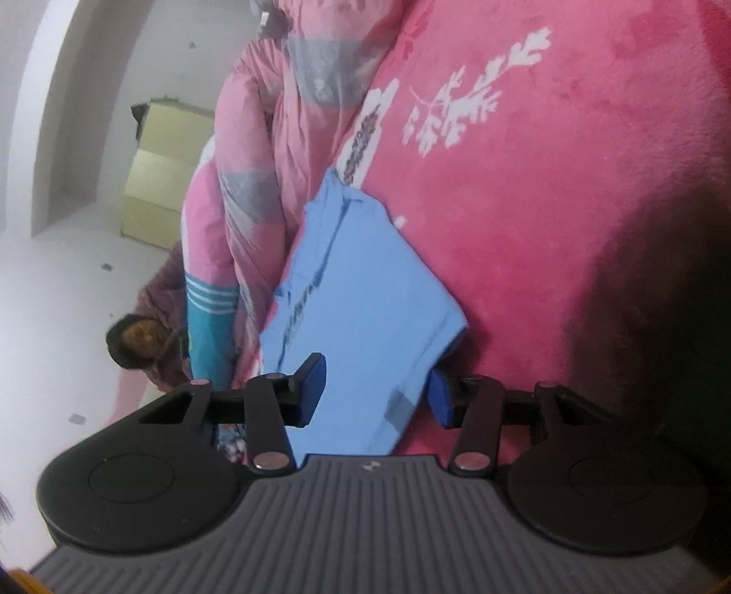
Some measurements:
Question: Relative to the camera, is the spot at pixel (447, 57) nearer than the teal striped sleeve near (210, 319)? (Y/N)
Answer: Y

